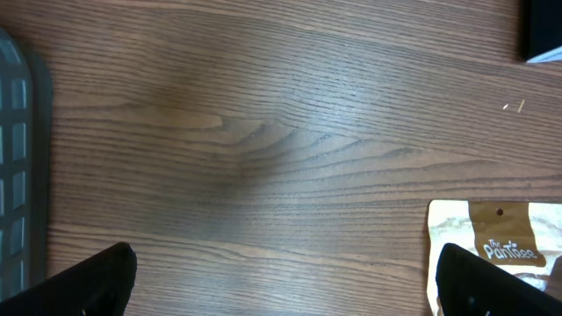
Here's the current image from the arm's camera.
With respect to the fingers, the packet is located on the right.
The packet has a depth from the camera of 12.1 in.
